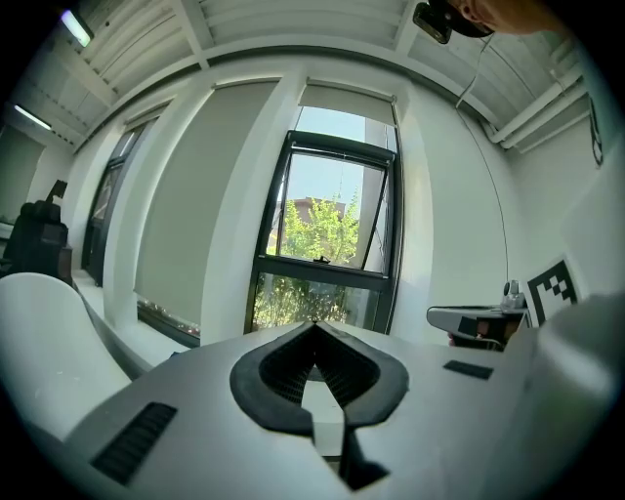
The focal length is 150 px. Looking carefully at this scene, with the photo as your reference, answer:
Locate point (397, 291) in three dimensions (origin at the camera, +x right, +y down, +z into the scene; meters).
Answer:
(0.451, 0.225, 0.710)

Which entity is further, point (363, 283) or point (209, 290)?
point (363, 283)

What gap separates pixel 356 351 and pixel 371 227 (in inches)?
40.57

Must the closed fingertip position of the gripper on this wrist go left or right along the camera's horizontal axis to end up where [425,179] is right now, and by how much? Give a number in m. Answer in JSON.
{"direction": "right", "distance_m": 0.536}

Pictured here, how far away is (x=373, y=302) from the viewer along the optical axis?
0.86m

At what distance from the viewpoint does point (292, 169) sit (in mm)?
958

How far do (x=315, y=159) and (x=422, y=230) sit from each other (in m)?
0.82

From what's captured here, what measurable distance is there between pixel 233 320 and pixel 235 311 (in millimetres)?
43

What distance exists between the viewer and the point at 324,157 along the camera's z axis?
924 mm

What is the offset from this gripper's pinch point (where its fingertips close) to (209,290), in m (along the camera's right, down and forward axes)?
(-0.379, 0.093, 0.343)

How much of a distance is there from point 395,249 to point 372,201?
0.41 m

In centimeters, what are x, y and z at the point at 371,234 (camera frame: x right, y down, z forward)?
(41.3, -10.5, 100.6)

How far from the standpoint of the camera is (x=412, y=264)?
2.073ft

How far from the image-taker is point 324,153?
2.911ft

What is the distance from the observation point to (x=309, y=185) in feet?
3.17

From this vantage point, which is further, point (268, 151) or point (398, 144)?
point (398, 144)

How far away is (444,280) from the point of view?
1.558ft

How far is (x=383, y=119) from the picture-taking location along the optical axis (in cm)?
81.1

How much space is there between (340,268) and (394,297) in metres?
0.33

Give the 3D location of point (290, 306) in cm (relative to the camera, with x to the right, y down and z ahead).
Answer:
(-13.8, 34.1, 84.8)

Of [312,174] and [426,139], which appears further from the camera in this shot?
[312,174]

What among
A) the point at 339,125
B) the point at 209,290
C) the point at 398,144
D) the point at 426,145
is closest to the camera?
the point at 209,290

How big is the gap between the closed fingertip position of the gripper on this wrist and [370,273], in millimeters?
724

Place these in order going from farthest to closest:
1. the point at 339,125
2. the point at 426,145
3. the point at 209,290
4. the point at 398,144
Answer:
the point at 339,125 > the point at 398,144 > the point at 426,145 > the point at 209,290

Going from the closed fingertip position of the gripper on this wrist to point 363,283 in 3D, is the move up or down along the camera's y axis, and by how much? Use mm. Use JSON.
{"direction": "down", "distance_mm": 130}

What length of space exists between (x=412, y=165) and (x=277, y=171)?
776 millimetres

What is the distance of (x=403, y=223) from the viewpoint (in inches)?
29.35
